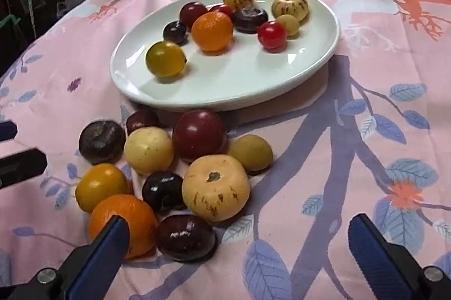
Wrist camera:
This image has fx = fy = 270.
Question: Confirm or deny: the orange at (213,30) is wider than 8.8 cm.
[A] No
[B] Yes
Answer: [A]

Question: Depth of the pink flowered cloth at (423,128) from the viewer?
[A] 19 cm
[B] 9 cm
Answer: [A]

Question: So which is further, the dark purple fruit at (183,237) or the white plate at (245,76)?
[A] the white plate
[B] the dark purple fruit
Answer: [A]

